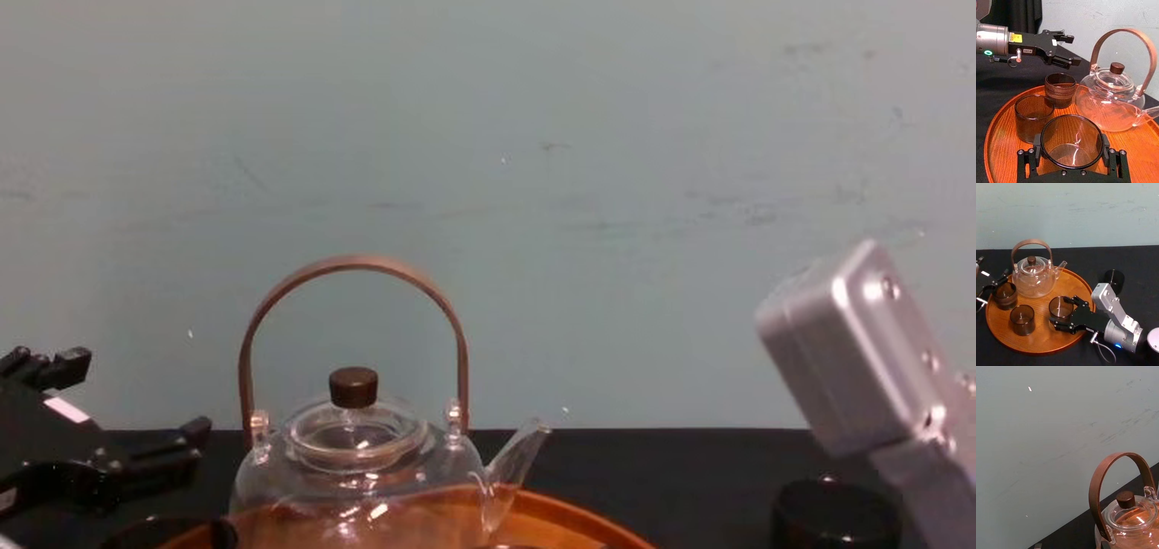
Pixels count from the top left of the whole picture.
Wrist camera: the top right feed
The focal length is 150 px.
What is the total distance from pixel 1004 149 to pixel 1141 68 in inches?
17.51

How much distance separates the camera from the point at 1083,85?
1.049ft

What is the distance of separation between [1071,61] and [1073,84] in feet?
0.165

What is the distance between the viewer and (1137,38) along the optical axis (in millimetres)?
470

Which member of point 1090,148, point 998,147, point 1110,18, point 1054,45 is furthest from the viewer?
point 1110,18

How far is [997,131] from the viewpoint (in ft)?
0.892

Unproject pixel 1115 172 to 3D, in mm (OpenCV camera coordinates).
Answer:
(45, 76, 138)

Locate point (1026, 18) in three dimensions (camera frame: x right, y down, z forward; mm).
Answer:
(-251, -448, 918)

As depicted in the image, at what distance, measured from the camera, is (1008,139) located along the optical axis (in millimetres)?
261

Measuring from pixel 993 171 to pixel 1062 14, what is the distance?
29.36 inches

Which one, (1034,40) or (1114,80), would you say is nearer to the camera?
(1114,80)

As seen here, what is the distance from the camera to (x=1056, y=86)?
12.67 inches

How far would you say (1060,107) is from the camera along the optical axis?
348 millimetres

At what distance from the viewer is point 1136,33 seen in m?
0.244

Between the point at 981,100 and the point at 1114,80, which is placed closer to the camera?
the point at 1114,80

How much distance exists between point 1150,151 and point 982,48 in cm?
37.2

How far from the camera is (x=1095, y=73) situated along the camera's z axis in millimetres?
316

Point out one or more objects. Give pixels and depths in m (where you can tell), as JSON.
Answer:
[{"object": "glass", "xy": [1072, 147]}, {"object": "tray", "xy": [999, 137], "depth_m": 0.262}]
